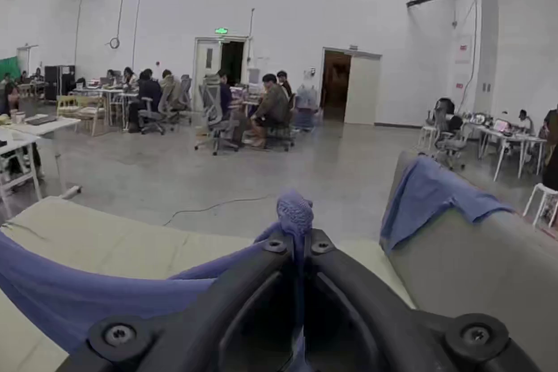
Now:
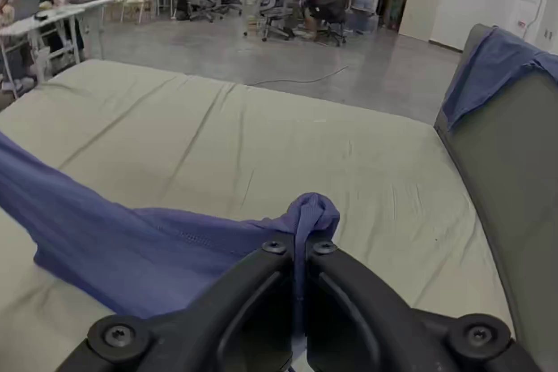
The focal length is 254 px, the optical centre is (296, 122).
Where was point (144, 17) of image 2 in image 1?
[98, 127]
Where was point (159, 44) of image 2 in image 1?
[114, 162]
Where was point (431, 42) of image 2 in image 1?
[376, 124]
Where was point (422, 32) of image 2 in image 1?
[366, 117]
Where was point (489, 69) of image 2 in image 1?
[415, 203]
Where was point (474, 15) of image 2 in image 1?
[413, 90]
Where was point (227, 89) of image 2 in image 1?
[183, 240]
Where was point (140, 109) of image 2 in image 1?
[108, 267]
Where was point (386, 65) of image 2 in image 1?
[335, 163]
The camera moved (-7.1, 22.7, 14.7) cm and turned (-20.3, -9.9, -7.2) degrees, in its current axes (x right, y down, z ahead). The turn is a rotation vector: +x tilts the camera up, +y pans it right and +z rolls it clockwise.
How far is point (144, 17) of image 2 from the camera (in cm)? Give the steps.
Same point in image 1: (98, 127)
Lens distortion: too large to triangulate
Depth ≈ 424.5 cm
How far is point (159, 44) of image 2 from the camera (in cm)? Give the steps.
Same point in image 1: (114, 162)
Lens distortion: too large to triangulate
Depth ≈ 295.7 cm
